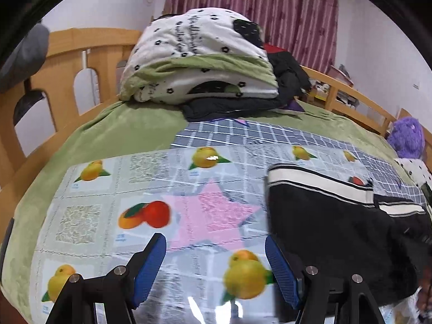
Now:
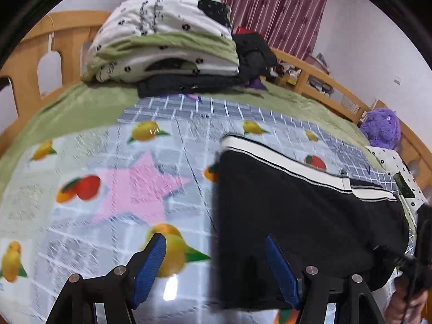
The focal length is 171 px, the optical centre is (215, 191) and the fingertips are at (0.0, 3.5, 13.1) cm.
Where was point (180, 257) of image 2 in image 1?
[260, 280]
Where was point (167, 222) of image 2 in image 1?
[245, 248]
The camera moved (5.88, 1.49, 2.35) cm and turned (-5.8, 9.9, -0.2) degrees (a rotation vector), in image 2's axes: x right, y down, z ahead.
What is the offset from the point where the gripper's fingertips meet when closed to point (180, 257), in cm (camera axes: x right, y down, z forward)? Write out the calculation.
Same point in image 1: (260, 280)
Lens distortion: too large to triangulate
Depth by eye ≈ 17.0 cm
Right of the camera ≈ -3.8 cm
Down from the camera ≈ 7.0 cm
From the fingertips = (right, down, depth) - fingertips = (-3.8, 7.0, 17.0) - (0.0, 3.5, 13.1) = (-3.8, 3.5, 3.9) cm
Between the fingers? no
